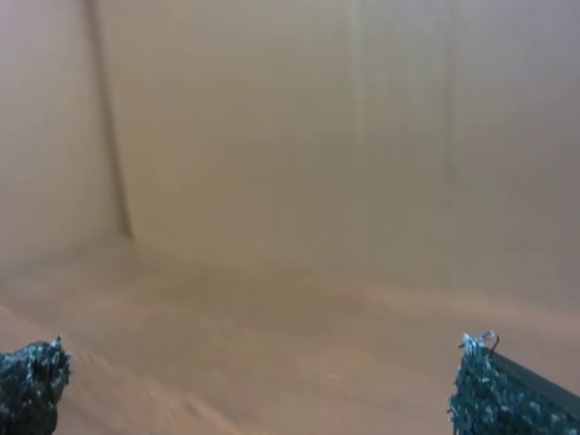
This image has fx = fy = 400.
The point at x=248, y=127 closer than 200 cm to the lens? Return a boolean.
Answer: True
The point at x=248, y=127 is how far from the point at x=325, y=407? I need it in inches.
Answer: ~20.7 in
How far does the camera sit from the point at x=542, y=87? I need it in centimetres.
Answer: ~50.8 cm
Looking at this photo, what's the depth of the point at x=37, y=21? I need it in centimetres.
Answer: ~89.4 cm
